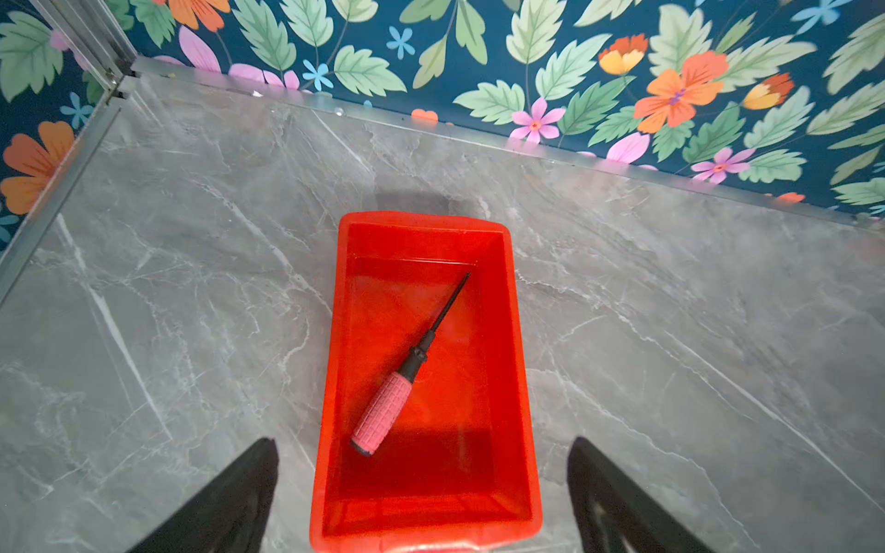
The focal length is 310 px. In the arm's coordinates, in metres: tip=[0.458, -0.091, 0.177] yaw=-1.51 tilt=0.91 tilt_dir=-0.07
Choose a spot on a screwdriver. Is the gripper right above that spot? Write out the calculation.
Screwdriver: pixel (412, 364)
Going straight down, the gripper lands at: (398, 437)
Error right in the picture ≈ 0.008 m
Error up in the picture ≈ 0.049 m
Picture right, in the arm's axes = (cos(yaw), sin(yaw)) = (cos(-1.51), sin(-1.51)) = (0.061, -0.998)
Picture up, in the arm's axes = (-sin(yaw), cos(yaw)) = (0.998, 0.061)
Move = error right * picture right + error up * picture up = 0.008 * (0.061, -0.998) + 0.049 * (0.998, 0.061) = (0.049, -0.005) m
New position = tip + move = (0.458, -0.091) + (0.049, -0.005) = (0.507, -0.096) m
Length of the move = sqrt(0.049^2 + (-0.005)^2) = 0.049 m
Lined up (within 0.02 m)? 0.049 >= 0.02, so no
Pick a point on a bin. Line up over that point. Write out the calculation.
Bin: pixel (421, 221)
Going straight down, the gripper lands at: (398, 437)
Error right in the picture ≈ 0.009 m
Error up in the picture ≈ 0.144 m
Picture right, in the arm's axes = (cos(yaw), sin(yaw)) = (cos(-1.51), sin(-1.51)) = (0.061, -0.998)
Picture up, in the arm's axes = (-sin(yaw), cos(yaw)) = (0.998, 0.061)
Move = error right * picture right + error up * picture up = 0.009 * (0.061, -0.998) + 0.144 * (0.998, 0.061) = (0.144, 0.000) m
New position = tip + move = (0.458, -0.091) + (0.144, 0.000) = (0.602, -0.091) m
Length of the move = sqrt(0.144^2 + 0.000^2) = 0.144 m
Already lined up (within 0.02 m)? 0.144 >= 0.02, so no
